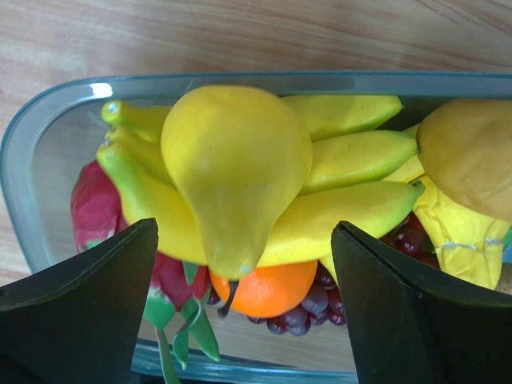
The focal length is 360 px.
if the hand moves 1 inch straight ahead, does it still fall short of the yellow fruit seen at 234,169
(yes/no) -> no
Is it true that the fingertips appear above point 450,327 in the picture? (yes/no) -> Yes.
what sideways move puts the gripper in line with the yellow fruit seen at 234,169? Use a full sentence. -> The arm's lateral step to align the jaws with the yellow fruit seen at 234,169 is 0.1 inches to the left.
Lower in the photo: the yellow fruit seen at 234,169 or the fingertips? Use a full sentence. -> The fingertips are lower in the photo.
